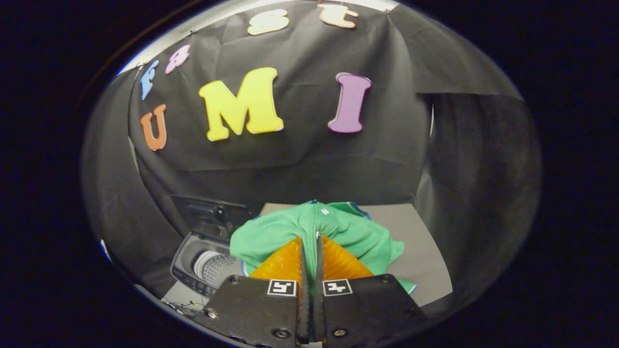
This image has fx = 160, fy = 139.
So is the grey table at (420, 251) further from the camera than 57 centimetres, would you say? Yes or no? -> no
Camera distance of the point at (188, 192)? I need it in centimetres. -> approximately 76 centimetres
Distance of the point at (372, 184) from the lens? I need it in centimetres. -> approximately 77 centimetres
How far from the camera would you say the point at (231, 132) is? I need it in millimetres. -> approximately 608 millimetres
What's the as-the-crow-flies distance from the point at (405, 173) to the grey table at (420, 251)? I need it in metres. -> approximately 0.52 metres
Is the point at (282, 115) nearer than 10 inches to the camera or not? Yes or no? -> no
